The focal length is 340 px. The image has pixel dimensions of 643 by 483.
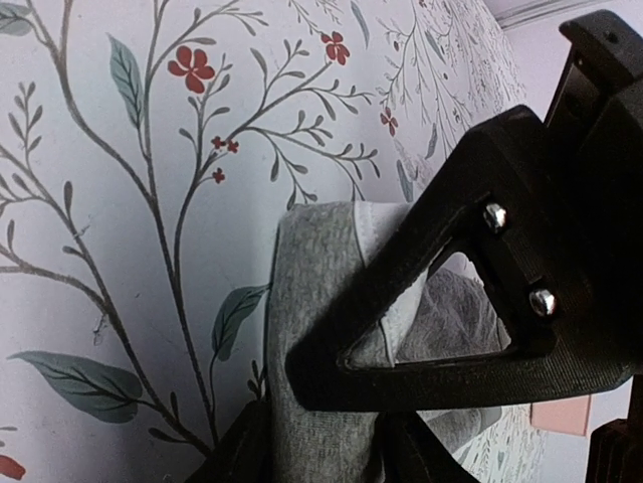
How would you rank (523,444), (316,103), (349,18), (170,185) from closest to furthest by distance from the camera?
(170,185)
(316,103)
(349,18)
(523,444)

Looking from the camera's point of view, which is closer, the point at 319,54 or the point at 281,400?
the point at 281,400

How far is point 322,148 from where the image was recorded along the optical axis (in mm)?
128

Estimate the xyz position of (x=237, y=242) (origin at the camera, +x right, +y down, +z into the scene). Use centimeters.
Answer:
(-2.5, 0.1, 9.8)

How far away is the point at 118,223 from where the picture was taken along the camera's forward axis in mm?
74

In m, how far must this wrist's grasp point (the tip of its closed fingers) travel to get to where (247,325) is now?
0.036

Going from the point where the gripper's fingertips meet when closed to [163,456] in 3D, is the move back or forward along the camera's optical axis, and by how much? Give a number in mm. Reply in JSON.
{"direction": "back", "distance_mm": 21}

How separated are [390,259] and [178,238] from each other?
55 mm

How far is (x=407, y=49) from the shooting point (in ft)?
0.636

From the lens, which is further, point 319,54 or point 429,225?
point 319,54

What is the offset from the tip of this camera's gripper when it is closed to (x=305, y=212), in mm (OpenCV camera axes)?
(-7, -60, 11)

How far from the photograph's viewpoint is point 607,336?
0.049 metres

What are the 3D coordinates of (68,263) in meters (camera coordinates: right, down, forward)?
(-0.059, 0.006, 0.065)

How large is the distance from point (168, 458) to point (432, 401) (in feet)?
0.232

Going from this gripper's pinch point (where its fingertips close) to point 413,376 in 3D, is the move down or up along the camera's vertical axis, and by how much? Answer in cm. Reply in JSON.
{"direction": "up", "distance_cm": 2.1}

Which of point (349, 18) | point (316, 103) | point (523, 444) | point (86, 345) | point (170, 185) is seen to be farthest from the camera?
point (523, 444)

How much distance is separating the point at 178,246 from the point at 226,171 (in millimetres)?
27

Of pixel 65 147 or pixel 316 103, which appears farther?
pixel 316 103

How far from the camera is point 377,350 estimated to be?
0.275ft

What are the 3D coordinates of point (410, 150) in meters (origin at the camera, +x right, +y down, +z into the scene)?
(0.047, -0.047, 0.176)

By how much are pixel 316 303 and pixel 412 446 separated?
45mm

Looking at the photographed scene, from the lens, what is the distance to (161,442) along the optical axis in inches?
2.88

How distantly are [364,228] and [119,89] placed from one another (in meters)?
0.079

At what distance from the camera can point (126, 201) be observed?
76 mm

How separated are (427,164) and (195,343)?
157 millimetres

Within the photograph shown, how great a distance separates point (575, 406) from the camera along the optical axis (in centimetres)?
30.4

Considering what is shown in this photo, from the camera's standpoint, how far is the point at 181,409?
0.260 ft
